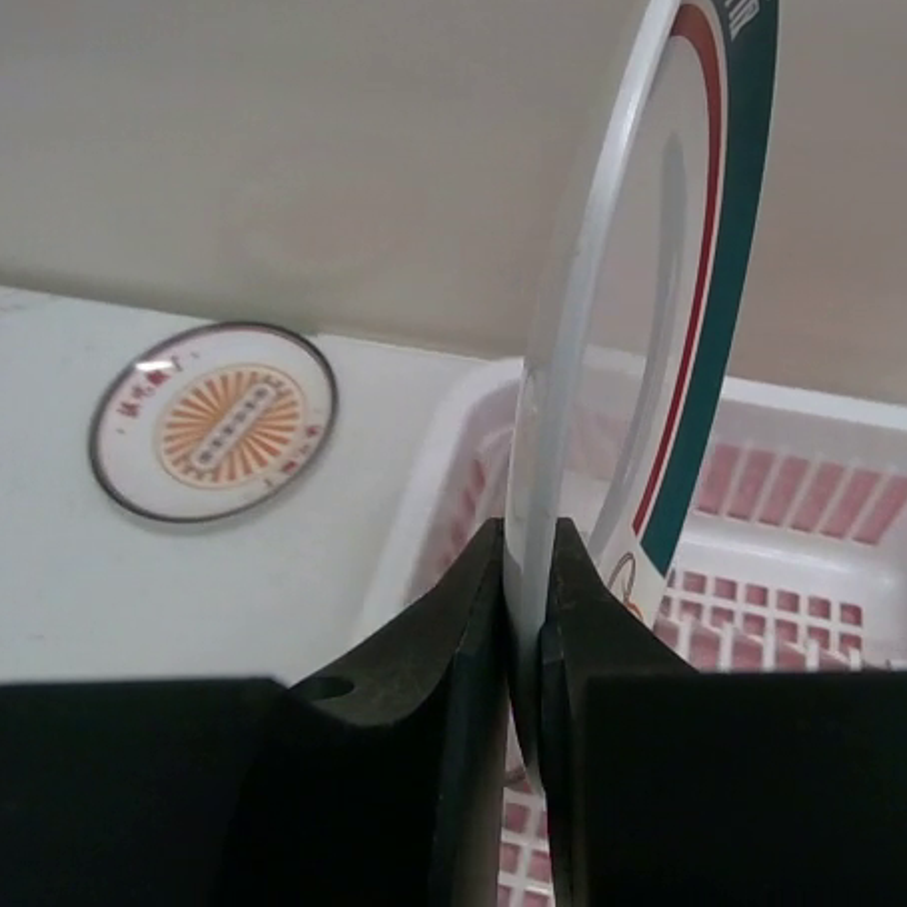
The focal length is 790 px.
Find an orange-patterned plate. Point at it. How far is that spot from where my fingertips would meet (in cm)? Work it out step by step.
Where the fingertips would meet: pixel (531, 535), depth ≈ 14.9 cm
Orange-patterned plate: pixel (224, 412), depth ≈ 58.9 cm
Forward = object depth − fingertip depth = 58.9 − 14.9 = 44.0 cm
Right of the fingertips ≈ -24.5 cm
Down from the fingertips ≈ -3.5 cm
Distance = √(forward² + right² + down²) = √(44.0² + (-24.5)² + (-3.5)²) = 50.5 cm
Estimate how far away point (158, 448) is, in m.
0.572
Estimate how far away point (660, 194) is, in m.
0.167
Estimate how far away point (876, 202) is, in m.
0.440
